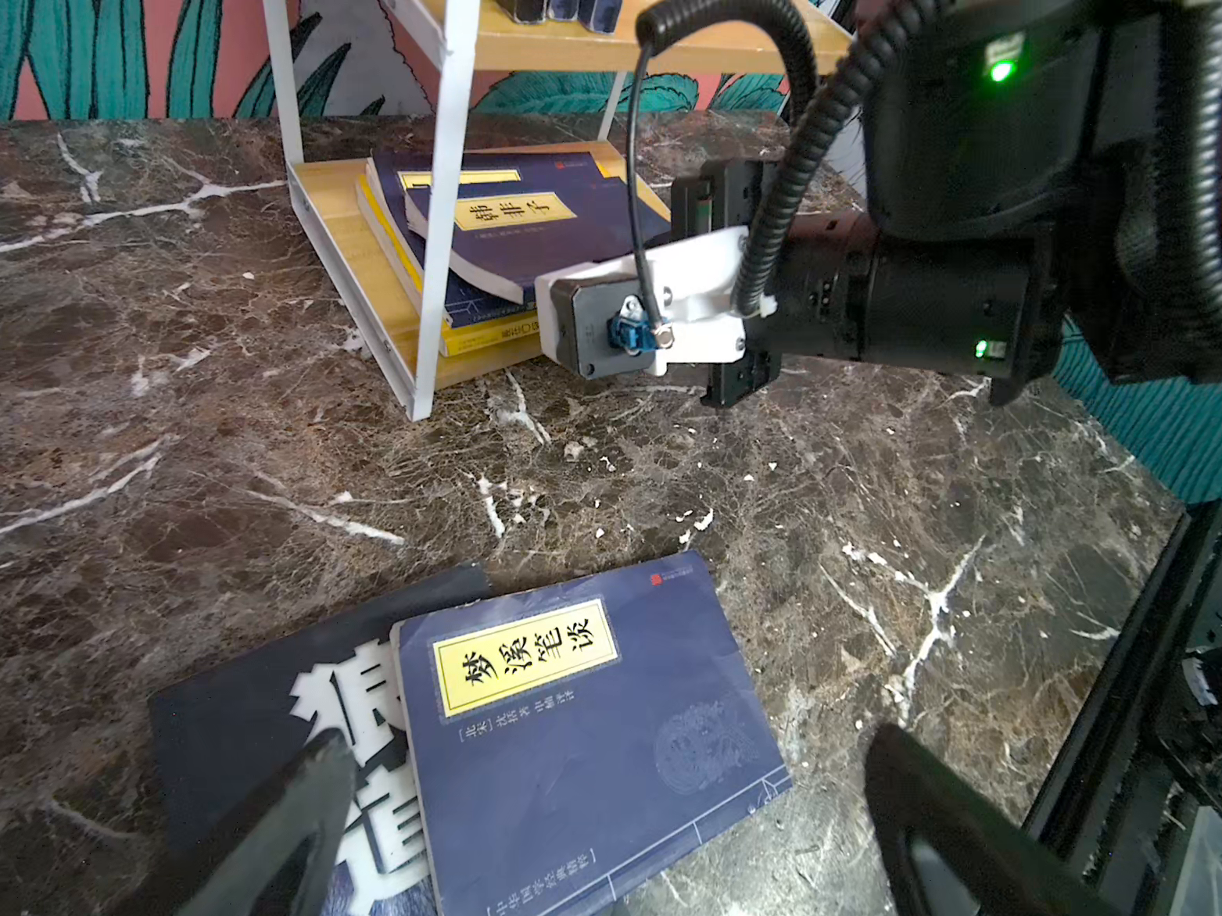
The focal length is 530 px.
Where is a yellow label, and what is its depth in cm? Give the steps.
Location: (508, 659)
Endpoints: (439, 681), (608, 624)
Size in the image = √((608 − 439)² + (681 − 624)²) = 178 px
Real size ≈ 9.1 cm
Distance = focal length × real size / size in the image = 530 × 9.1 / 178 = 27.1 cm
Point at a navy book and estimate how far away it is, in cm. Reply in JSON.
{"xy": [592, 740], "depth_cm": 25.6}
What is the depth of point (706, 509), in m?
0.375
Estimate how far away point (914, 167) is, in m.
0.153
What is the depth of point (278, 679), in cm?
23.2
